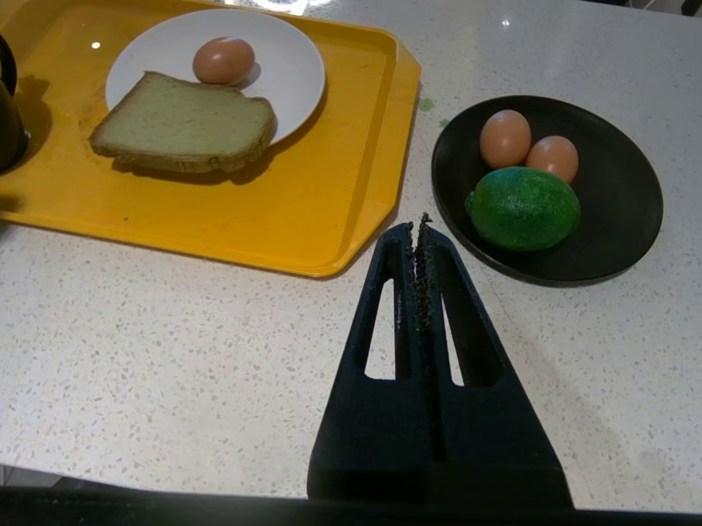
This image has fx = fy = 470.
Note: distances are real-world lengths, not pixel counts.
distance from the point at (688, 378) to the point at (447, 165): 9.9 inches.
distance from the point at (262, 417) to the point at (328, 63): 14.0 inches.
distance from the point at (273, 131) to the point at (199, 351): 7.8 inches.
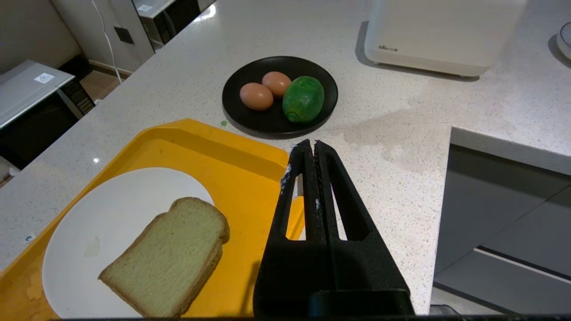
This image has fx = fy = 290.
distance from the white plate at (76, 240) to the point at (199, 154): 7.6 inches.
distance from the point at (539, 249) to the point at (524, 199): 8.5 inches.
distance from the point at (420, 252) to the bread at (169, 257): 12.0 inches.
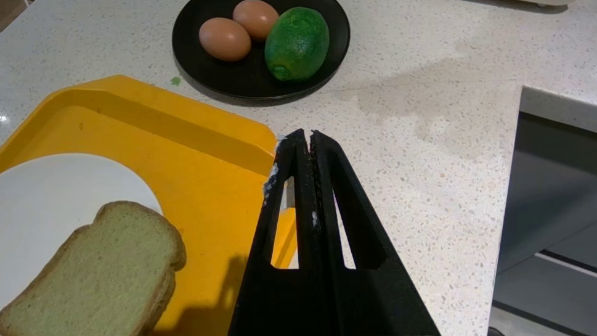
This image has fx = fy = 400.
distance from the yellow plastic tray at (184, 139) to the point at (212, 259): 4.9 inches.
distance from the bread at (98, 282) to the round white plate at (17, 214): 4.4 inches.
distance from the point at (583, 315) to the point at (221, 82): 40.6 inches.
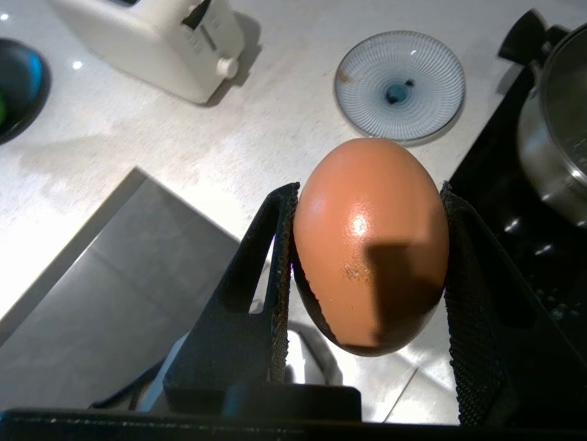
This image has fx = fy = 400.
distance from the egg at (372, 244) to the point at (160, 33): 18.8 inches.
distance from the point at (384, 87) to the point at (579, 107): 9.9 inches.
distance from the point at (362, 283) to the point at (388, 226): 0.6 inches.
